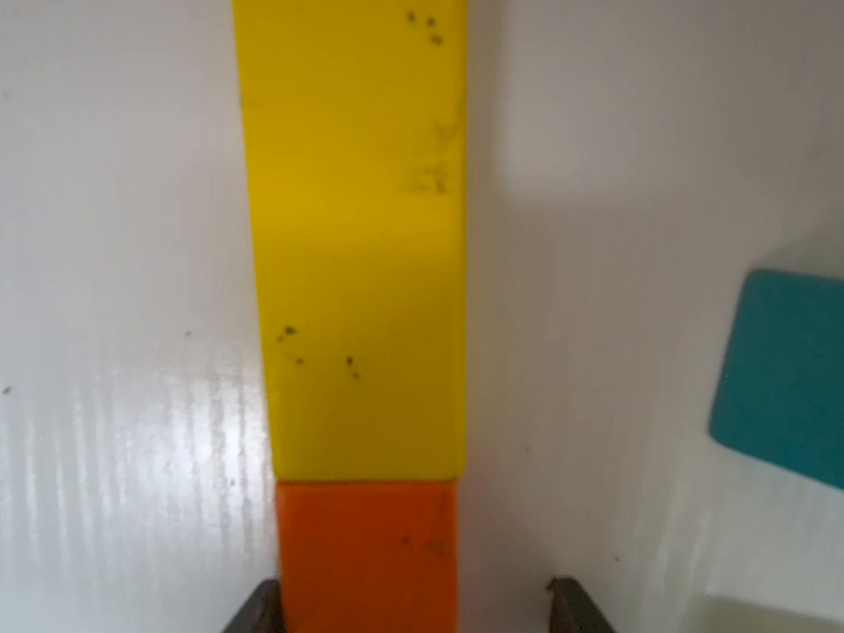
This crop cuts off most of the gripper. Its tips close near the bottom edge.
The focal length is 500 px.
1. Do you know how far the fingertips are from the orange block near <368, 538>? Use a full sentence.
The distance separating the orange block near <368, 538> from the fingertips is 0.025 metres.
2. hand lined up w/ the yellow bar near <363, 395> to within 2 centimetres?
no
